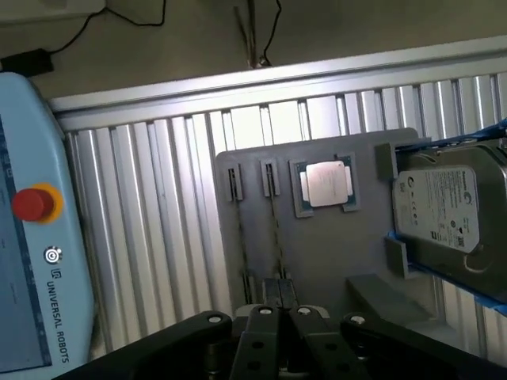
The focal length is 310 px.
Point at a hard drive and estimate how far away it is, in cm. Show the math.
Pixel: (449, 197)
Opposite edges: (449, 145), (449, 279)
Size in the image = 279 - 145 = 134 px
Physical size ≈ 10.1 cm
Distance from the camera = focal length · physical size / size in the image = 310 · 10.1 / 134 = 23.4 cm
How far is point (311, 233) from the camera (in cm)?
31.7
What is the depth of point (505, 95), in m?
0.321
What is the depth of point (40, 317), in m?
0.291
